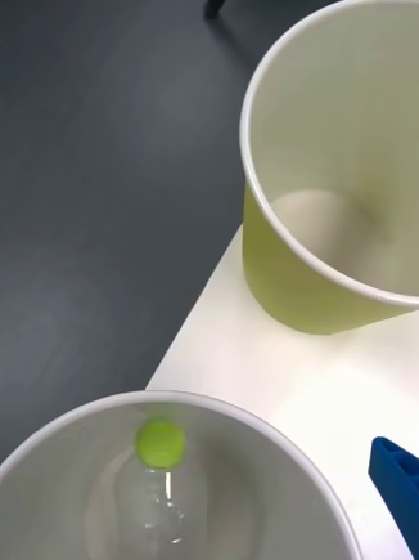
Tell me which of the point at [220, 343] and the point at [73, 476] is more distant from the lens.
The point at [220, 343].
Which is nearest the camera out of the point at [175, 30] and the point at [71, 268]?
The point at [71, 268].
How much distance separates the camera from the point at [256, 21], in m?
Approx. 1.49 m.
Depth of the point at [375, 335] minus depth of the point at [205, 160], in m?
Approx. -0.83 m.
